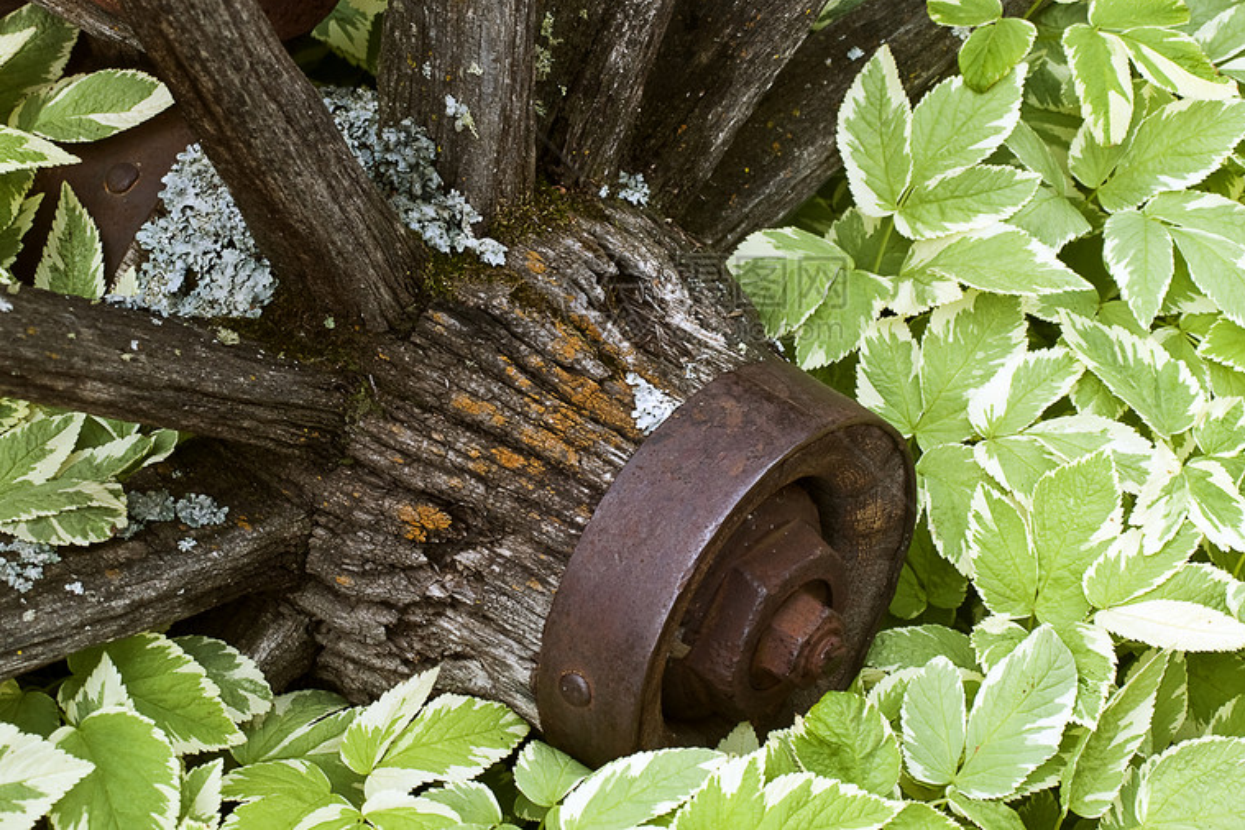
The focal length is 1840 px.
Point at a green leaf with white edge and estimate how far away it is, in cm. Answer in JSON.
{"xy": [994, 263], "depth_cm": 62.3}
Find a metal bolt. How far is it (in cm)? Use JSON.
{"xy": [800, 641], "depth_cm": 55.6}
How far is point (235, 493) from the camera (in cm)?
56.1
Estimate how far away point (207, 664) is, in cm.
56.9
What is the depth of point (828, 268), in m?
0.640
